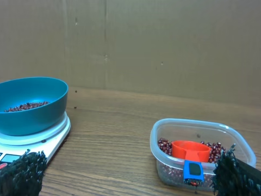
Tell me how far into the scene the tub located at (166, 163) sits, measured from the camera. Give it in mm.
251 mm.

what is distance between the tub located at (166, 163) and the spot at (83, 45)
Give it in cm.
48.1 cm.

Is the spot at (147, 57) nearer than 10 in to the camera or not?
No.

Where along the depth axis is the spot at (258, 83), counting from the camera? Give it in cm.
55.4 cm.

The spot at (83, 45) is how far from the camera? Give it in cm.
59.2 cm.

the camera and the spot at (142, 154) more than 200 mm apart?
Yes.

